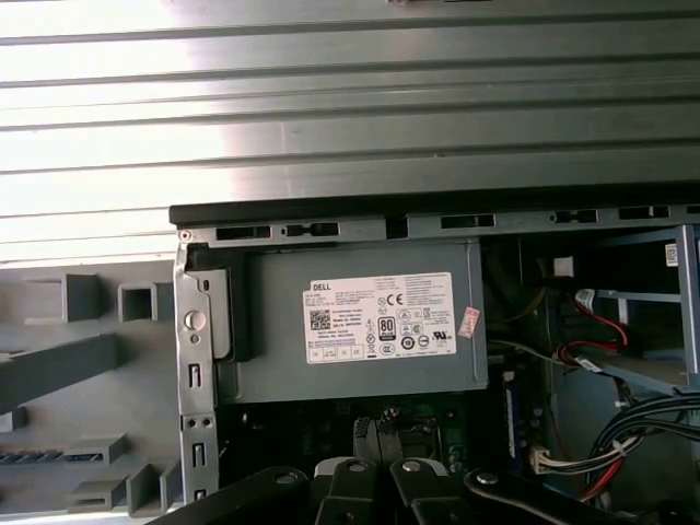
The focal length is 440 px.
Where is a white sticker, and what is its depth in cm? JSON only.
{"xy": [387, 316], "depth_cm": 22.4}
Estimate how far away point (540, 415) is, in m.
0.360
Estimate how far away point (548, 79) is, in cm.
39.1
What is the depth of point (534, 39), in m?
0.392
